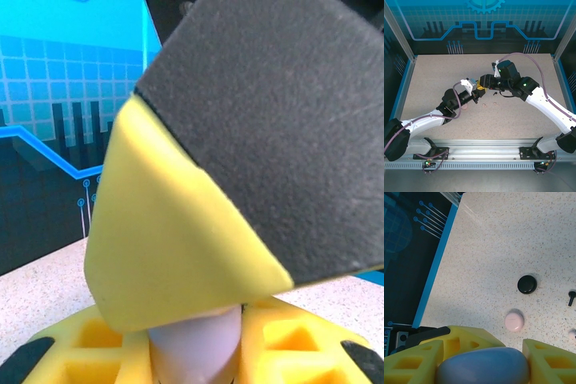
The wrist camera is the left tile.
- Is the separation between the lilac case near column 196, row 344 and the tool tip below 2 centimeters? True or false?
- false
